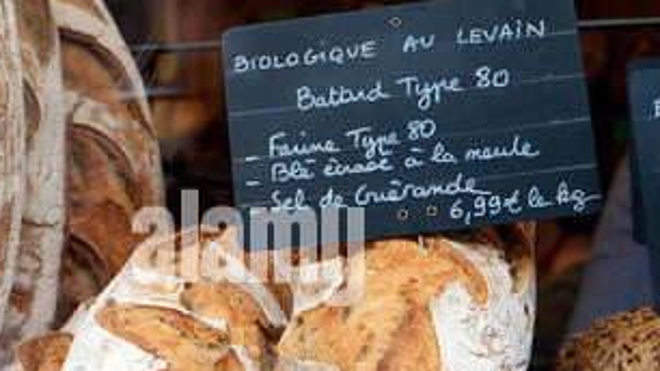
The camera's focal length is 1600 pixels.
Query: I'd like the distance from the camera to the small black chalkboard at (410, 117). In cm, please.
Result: 66.3 centimeters
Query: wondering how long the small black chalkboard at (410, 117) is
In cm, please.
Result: 14.9 centimeters
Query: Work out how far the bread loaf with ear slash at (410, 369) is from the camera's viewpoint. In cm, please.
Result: 62.5 centimeters
